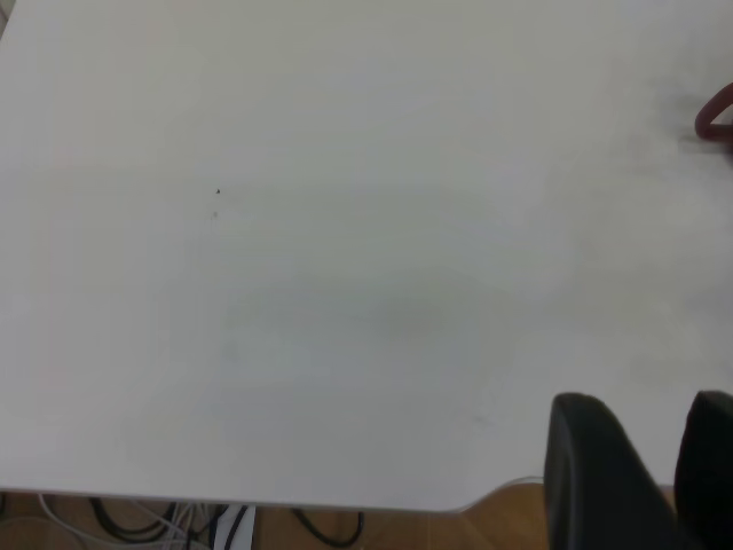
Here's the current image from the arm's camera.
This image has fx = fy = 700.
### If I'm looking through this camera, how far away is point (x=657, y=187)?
Somewhere near 21.6 in.

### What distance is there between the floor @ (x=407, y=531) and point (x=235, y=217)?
Just about 37.1 in.

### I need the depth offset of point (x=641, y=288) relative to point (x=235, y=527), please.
I'd say -32.4 in.

